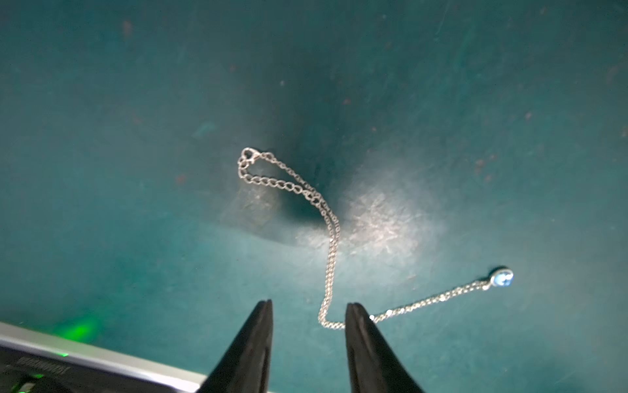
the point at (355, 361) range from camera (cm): 8.6
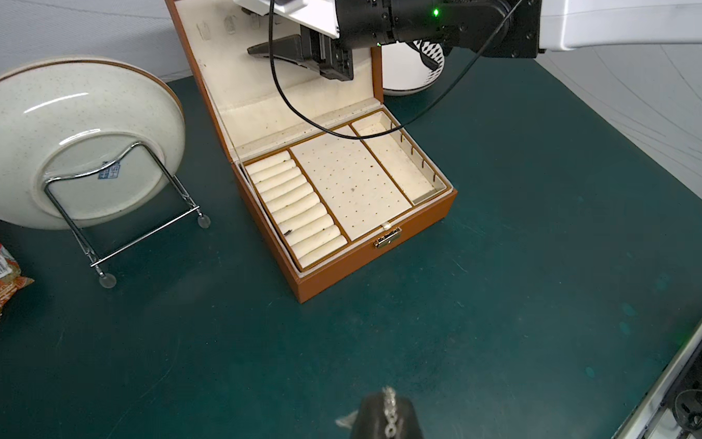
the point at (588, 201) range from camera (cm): 52.1
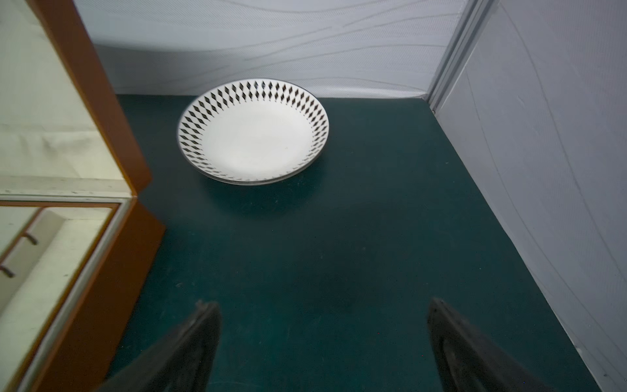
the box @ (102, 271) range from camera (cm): 17.3
